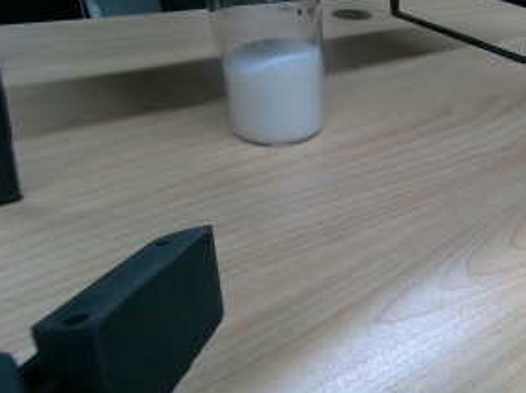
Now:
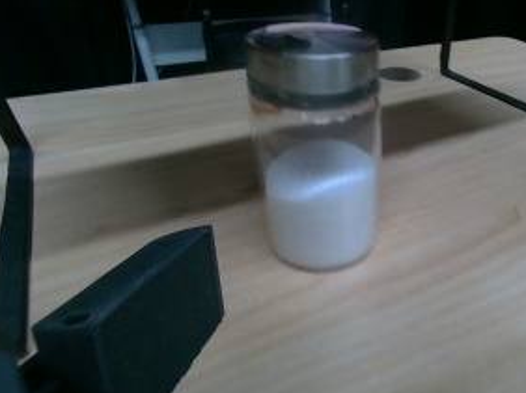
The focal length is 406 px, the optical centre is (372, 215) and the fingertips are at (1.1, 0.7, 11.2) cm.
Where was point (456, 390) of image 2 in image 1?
[383, 211]
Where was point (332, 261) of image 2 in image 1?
[285, 136]
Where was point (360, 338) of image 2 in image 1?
[308, 185]
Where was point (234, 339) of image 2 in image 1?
[202, 188]
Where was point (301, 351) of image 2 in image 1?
[257, 193]
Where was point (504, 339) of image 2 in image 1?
[427, 184]
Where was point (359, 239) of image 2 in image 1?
[306, 114]
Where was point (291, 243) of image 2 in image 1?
[250, 120]
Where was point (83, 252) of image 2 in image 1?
[60, 135]
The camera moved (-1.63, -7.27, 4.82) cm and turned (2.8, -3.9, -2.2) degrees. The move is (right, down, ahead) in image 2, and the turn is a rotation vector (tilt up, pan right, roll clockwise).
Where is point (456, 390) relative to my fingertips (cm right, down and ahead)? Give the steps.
Same point in image 1: (383, 211)
Lens distortion: small
Without the rotation = (383, 211) rotated by (-2.8, 3.9, 2.2) degrees = (411, 232)
Parallax in y = 232 − 390 = -158 px
Pixels from centre = 232 − 215 = 17 px
Depth = (focal length × move down − pixels from centre × move ahead) ÷ parallax = (406 × (-7.27) − 17 × 4.82) ÷ (-158) = (-2951.62 − 81.94) ÷ (-158) = -3033.56 ÷ (-158) = 19.2 cm
Right of the camera = (x − centre x) × depth ÷ focal length = (456 − 372) × 19.2 ÷ 406 = 4.0 cm
Down from the camera = (y − centre y) × depth ÷ focal length = (390 − 215) × 19.2 ÷ 406 = 8.3 cm
Offset = (right, down, depth) − fingertips = (4.0, 8.3, 19.2) − (1.1, 0.7, 11.2) = (2.9, 7.6, 8.0) cm
Between the fingers? no
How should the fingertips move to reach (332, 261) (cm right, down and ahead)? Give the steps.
Same point in image 1: (285, 136)
Lens distortion: small
Without the rotation = (285, 136) rotated by (-2.8, 3.9, 2.2) degrees = (317, 155)
Parallax in y = 155 − 261 = -106 px
Pixels from centre = 155 − 215 = -60 px
Depth = (focal length × move down − pixels from centre × move ahead) ÷ parallax = (406 × (-7.27) − (-60) × 4.82) ÷ (-106) = (-2951.62 − (-289.2)) ÷ (-106) = -2662.42 ÷ (-106) = 25.1 cm
Right of the camera = (x − centre x) × depth ÷ focal length = (332 − 372) × 25.1 ÷ 406 = -2.5 cm
Down from the camera = (y − centre y) × depth ÷ focal length = (261 − 215) × 25.1 ÷ 406 = 2.8 cm
Offset = (right, down, depth) − fingertips = (-2.5, 2.8, 25.1) − (1.1, 0.7, 11.2) = (-3.6, 2.1, 13.9) cm
Between the fingers? no
